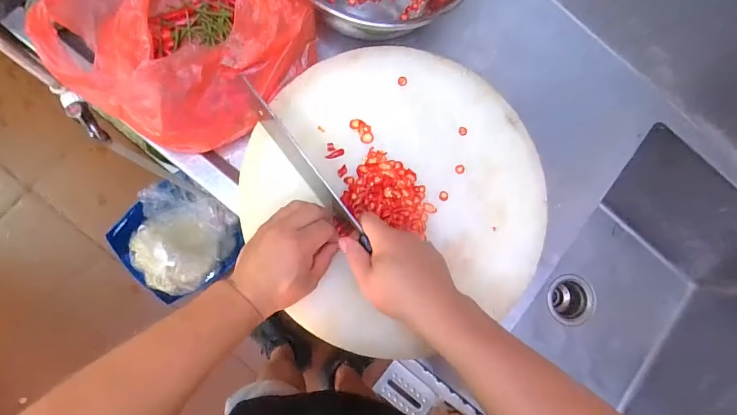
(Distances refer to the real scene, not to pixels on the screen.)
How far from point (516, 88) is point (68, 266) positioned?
55.23 inches

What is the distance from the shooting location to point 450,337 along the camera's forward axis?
1.124ft

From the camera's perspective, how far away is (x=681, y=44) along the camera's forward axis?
620 millimetres

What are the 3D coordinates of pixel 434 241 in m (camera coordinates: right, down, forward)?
(0.086, 0.044, 0.517)

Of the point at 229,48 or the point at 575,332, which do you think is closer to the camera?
the point at 229,48

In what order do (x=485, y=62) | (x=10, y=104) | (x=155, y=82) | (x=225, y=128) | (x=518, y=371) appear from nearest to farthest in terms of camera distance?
(x=518, y=371), (x=155, y=82), (x=225, y=128), (x=485, y=62), (x=10, y=104)

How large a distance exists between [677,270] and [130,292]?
150.3 centimetres

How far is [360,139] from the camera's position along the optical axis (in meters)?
0.504

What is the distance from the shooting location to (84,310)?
4.173 ft

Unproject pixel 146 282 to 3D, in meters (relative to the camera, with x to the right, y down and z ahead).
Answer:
(-0.581, 0.196, 1.047)

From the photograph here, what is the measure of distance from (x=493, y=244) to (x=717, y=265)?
619mm

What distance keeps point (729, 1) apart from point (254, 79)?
652 mm

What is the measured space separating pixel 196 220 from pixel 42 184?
605mm

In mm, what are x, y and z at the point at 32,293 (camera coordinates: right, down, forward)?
(-1054, 270, 1253)

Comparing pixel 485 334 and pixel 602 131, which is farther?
pixel 602 131

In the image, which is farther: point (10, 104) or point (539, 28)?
point (10, 104)

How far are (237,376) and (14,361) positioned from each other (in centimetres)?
67.0

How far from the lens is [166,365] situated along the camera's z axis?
315 millimetres

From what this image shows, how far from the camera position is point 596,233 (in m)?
0.960

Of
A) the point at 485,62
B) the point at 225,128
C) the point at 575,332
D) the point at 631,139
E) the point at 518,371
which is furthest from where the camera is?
the point at 575,332

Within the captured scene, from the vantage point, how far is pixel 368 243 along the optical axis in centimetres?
40.7

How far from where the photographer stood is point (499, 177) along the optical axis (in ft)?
1.710

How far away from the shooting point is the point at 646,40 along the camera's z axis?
658 mm
